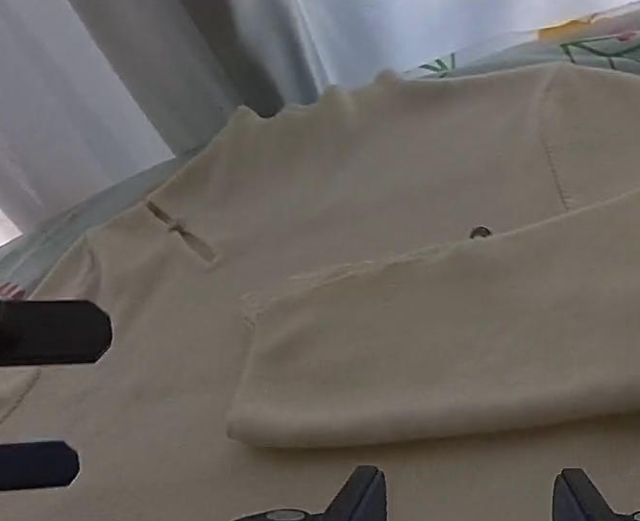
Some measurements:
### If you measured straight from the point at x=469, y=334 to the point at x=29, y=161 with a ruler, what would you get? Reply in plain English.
Around 0.485 meters, point to point.

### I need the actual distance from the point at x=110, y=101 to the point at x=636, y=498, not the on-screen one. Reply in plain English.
I'd say 0.509 meters.

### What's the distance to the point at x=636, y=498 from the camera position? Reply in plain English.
Close to 0.175 meters.

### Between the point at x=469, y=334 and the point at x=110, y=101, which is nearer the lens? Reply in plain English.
The nearer one is the point at x=469, y=334.

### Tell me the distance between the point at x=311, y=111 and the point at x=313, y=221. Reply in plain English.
Best guess: 0.109 meters.

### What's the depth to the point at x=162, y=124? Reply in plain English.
The depth is 0.559 meters.

